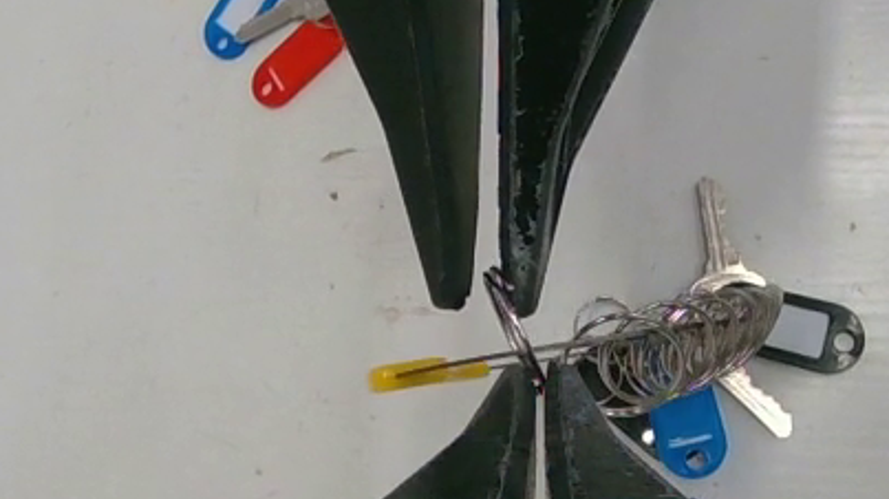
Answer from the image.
If you number the objects in this photo along a horizontal line so that the blue tag located at (x=689, y=431) gets a smaller number than the red tag located at (x=312, y=45), do you start counting from the left or right?
[a] left
[b] right
b
To centre the blue tag located at (x=689, y=431) by extending the frame, which side should I extend, right or left?
[a] right
[b] left
a
